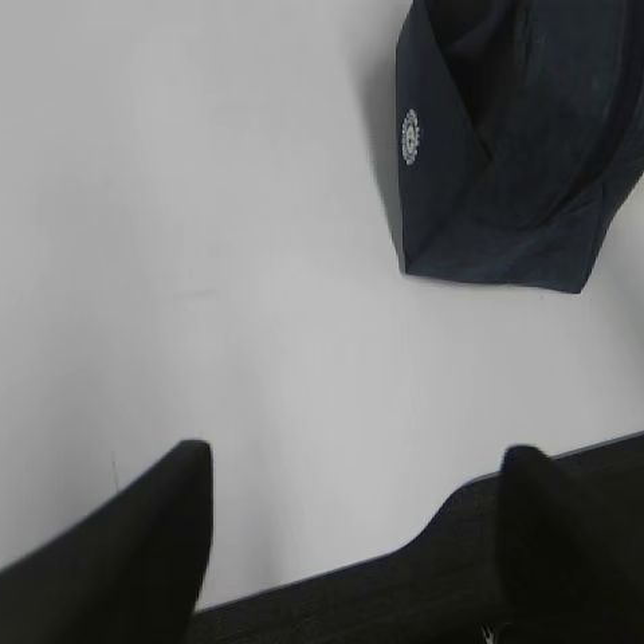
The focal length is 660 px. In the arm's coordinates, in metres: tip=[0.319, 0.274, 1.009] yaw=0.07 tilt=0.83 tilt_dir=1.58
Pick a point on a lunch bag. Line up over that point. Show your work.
Lunch bag: at (560, 149)
Going straight down, the gripper lands at: (314, 580)
Gap right in the image ≈ 0.108 m
Gap up in the image ≈ 0.185 m
Image right, in the arm's axes = (cos(yaw), sin(yaw)) = (cos(0.07), sin(0.07)) = (0.998, 0.070)
Image up, in the arm's axes = (-sin(yaw), cos(yaw)) = (-0.070, 0.998)
Move = gap right × image right + gap up × image up = 0.108 × (0.998, 0.070) + 0.185 × (-0.070, 0.998) = (0.095, 0.192) m
New position = tip + move = (0.319, 0.274) + (0.095, 0.192) = (0.414, 0.466) m
Distance to move = √(0.095² + 0.192²) = 0.214 m
Lined up already (within 0.02 m)? 0.214 ≥ 0.02, so no
